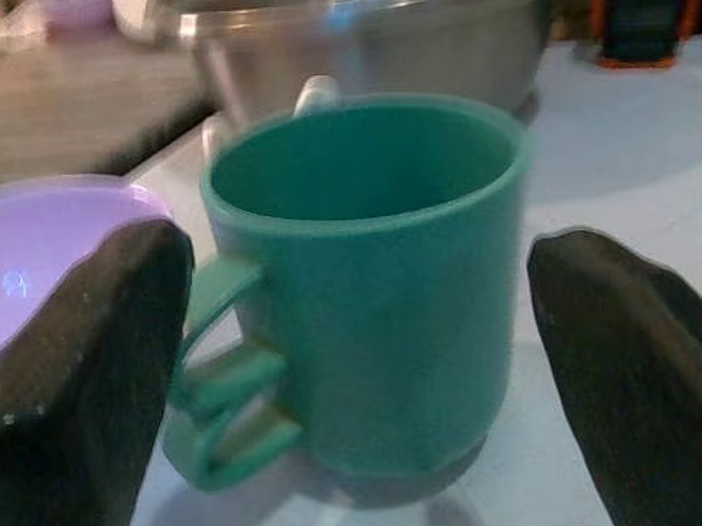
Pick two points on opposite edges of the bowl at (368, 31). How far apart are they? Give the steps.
True size: about 20.0 cm
Endpoints: (181, 43), (550, 20)
Apparent size = sqrt((550 - 181)^2 + (43 - 20)^2) = 370 px
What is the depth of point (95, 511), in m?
0.065
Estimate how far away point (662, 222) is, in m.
0.257
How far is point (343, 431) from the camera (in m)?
0.141
